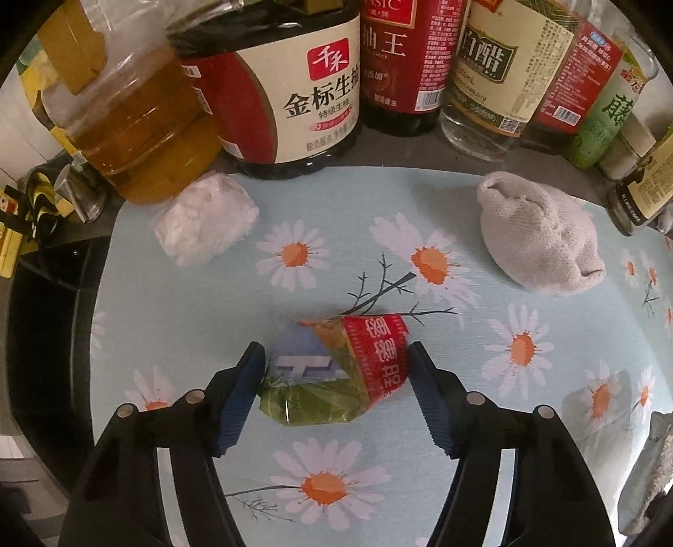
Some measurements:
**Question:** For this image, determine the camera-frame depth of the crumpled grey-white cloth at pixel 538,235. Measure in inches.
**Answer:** 3.5 inches

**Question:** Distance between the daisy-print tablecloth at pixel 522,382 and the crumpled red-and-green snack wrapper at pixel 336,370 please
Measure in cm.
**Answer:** 10.9 centimeters

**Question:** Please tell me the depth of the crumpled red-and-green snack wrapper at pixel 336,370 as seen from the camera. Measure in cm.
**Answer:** 10.1 centimeters

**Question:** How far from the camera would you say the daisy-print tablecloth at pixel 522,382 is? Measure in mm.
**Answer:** 113 millimeters

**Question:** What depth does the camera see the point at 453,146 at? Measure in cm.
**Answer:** 15.9 centimeters

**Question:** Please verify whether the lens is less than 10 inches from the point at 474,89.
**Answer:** yes

